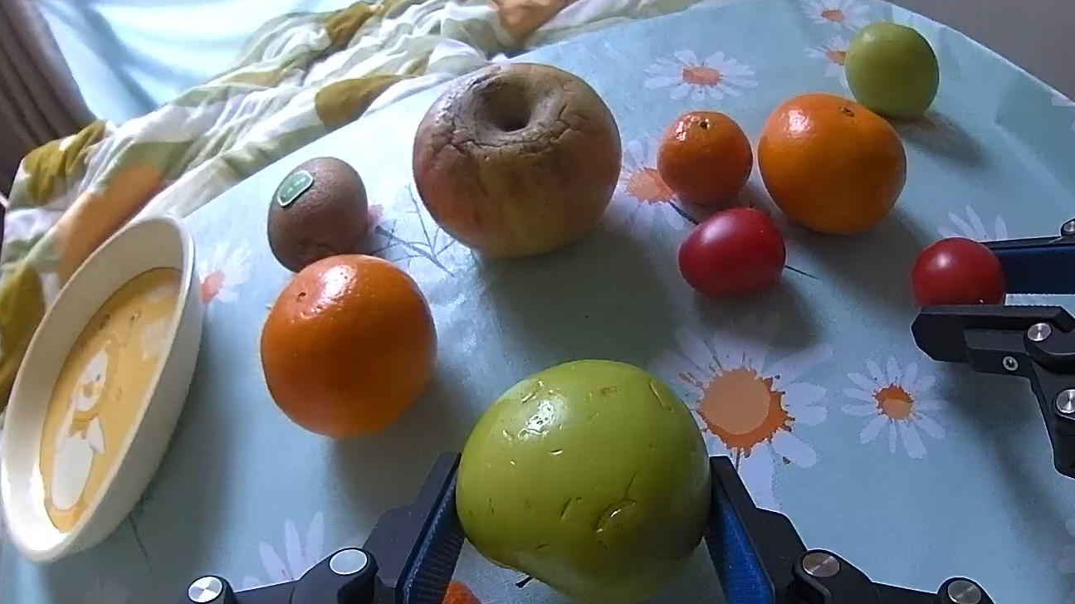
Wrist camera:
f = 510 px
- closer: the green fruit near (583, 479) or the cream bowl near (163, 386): the green fruit
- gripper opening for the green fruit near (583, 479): 5.0 centimeters
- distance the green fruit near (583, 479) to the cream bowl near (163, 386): 17.1 centimeters
